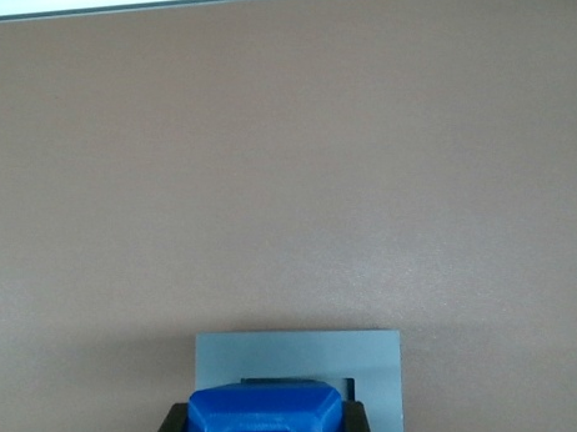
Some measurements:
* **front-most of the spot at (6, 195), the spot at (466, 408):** the spot at (466, 408)
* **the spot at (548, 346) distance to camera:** 0.275 m
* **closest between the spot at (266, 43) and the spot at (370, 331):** the spot at (370, 331)
